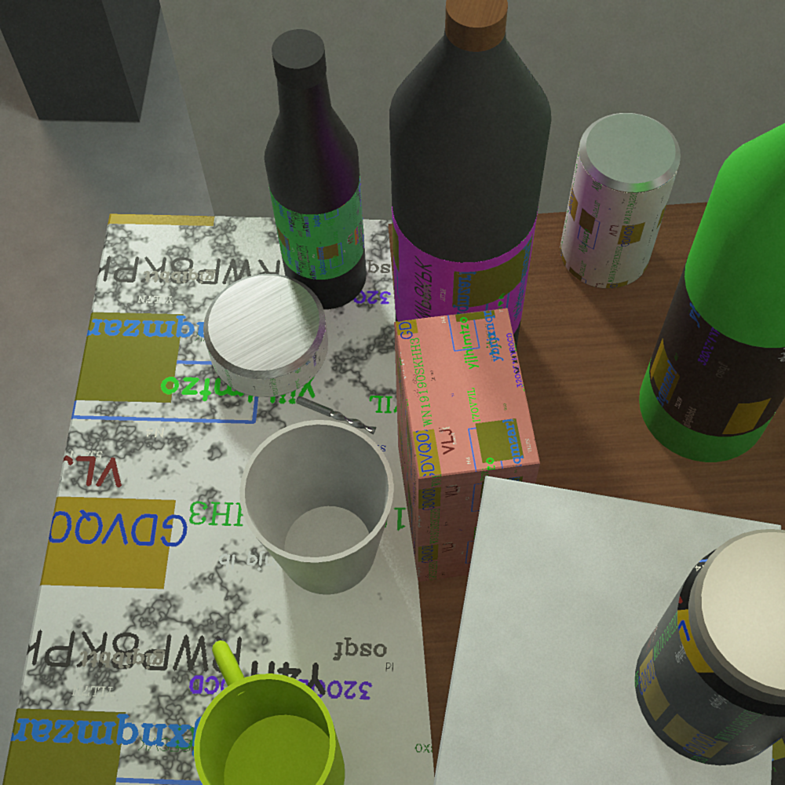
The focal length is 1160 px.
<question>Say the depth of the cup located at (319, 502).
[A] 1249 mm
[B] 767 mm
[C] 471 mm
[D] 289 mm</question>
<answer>[B]</answer>
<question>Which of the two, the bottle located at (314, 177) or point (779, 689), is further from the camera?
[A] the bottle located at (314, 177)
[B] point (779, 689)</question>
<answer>[A]</answer>
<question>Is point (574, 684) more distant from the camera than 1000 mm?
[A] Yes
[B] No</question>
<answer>[B]</answer>
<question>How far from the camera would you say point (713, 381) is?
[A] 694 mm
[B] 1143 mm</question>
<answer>[A]</answer>
